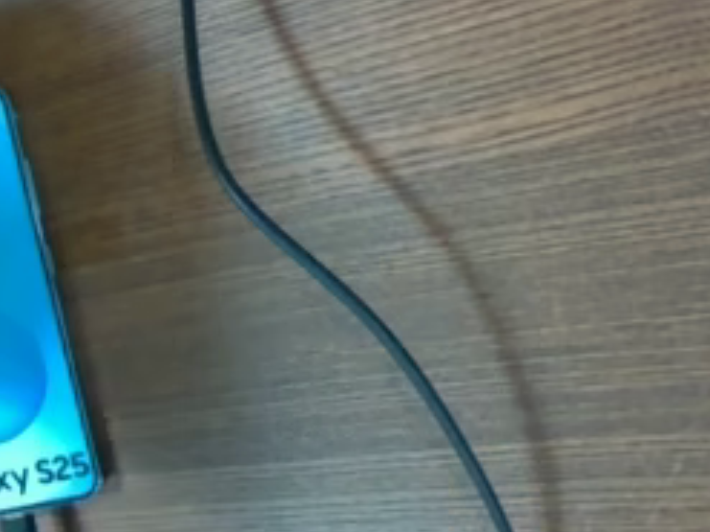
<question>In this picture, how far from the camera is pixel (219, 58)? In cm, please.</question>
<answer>I'd say 28.9 centimetres.</answer>
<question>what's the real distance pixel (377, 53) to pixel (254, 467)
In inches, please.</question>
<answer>Just about 5.4 inches.</answer>
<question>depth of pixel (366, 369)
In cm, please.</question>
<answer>Close to 28.5 centimetres.</answer>
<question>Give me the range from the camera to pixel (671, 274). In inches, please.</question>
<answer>Pixel (671, 274) sits about 9.8 inches away.</answer>
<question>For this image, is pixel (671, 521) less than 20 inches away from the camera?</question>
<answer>Yes</answer>
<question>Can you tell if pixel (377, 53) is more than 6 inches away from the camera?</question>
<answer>Yes</answer>
